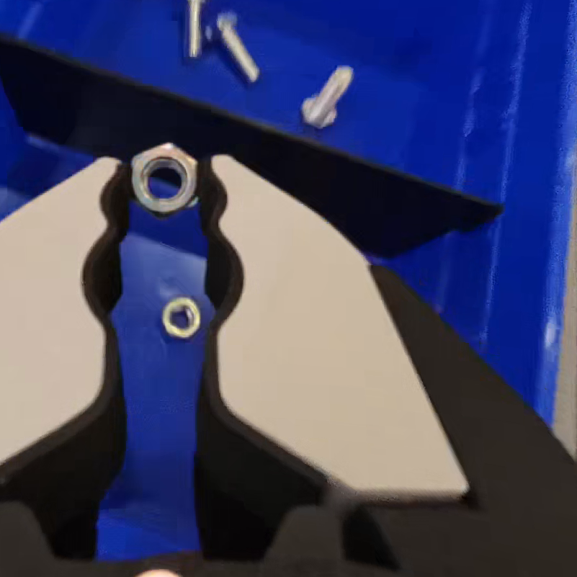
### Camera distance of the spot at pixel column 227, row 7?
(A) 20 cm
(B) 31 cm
(B) 31 cm

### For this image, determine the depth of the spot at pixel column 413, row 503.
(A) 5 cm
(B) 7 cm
(B) 7 cm

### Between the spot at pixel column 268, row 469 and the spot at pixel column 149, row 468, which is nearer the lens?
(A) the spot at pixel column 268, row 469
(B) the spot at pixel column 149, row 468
(A) the spot at pixel column 268, row 469

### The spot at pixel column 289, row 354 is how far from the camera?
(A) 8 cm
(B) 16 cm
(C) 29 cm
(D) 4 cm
(A) 8 cm

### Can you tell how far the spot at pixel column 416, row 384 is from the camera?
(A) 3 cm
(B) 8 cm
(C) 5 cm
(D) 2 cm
(B) 8 cm

